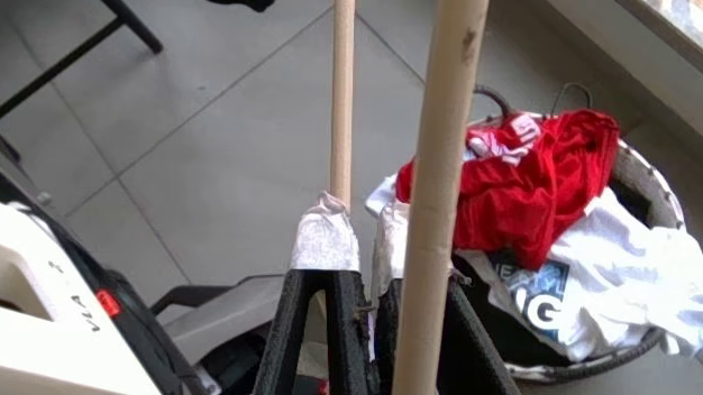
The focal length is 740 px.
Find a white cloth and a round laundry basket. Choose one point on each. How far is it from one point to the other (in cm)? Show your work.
White cloth: pixel (620, 282), depth: about 87.4 cm
Round laundry basket: pixel (536, 364), depth: about 90.6 cm
Offset in the image plane: about 13.7 cm
Depth offset = 90.6 - 87.4 = 3.2 cm
Straight-line distance = sqrt(offset in the image plane^2 + depth offset^2) = sqrt(13.7^2 + 3.2^2) = 14.1 cm
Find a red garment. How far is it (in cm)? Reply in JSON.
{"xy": [526, 198], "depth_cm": 85.7}
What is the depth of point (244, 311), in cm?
110.9
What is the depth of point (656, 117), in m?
1.252
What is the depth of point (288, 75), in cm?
150.0
